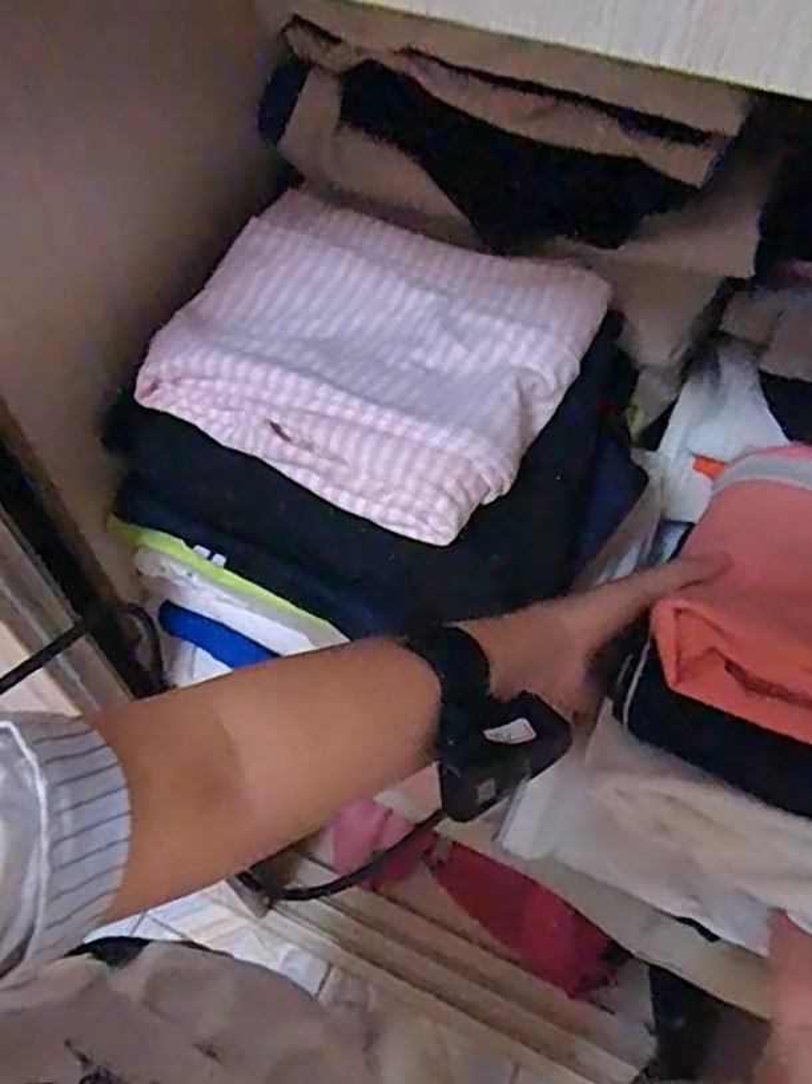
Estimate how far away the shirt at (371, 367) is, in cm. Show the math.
Edge pixels: (218, 265), (543, 427)
True span ≈ 20.5 cm
Span in the image = √((543 - 218)² + (427 - 265)²) = 363 px
Focal length ≈ 800 px
Depth = focal length · true span / span in the image = 800 · 20.5 / 363 = 45.2 cm
